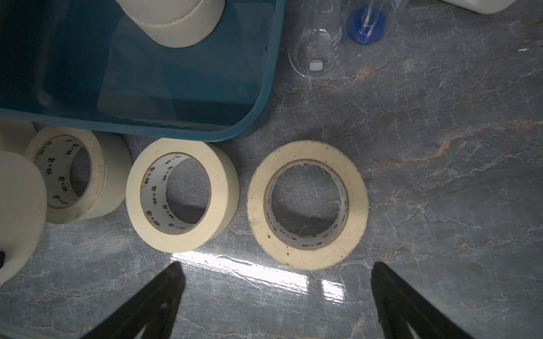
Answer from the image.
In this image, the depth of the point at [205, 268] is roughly 22.9cm.
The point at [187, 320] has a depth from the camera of 22.8cm.
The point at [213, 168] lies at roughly 19.8cm from the camera.
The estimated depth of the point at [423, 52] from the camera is 21.2cm.
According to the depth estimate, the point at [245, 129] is 15.8cm from the camera.
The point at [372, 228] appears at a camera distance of 20.7cm.
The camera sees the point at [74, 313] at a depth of 24.9cm.
